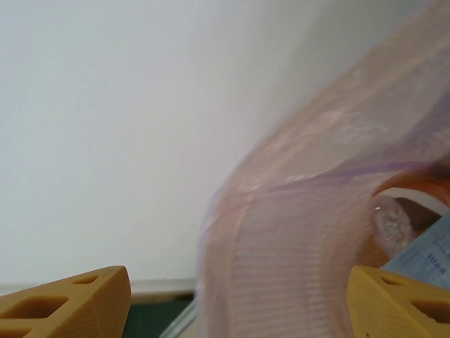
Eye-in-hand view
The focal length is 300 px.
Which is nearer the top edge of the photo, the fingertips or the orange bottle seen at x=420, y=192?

The orange bottle seen at x=420, y=192

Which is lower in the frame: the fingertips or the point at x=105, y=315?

The point at x=105, y=315

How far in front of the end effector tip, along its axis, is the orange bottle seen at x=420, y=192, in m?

0.097 m

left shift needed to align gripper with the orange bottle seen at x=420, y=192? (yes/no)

No

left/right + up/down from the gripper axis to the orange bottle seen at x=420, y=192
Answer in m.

Right 0.117 m, down 0.025 m

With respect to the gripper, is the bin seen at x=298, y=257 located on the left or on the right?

Right

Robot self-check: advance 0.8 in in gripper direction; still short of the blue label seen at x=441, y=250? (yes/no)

Yes

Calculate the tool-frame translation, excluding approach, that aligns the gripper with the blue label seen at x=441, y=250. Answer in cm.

Right 10.0 cm, down 2.7 cm

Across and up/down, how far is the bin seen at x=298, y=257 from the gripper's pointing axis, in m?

Right 0.045 m, down 0.088 m

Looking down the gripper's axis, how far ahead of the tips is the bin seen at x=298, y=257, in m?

0.106 m

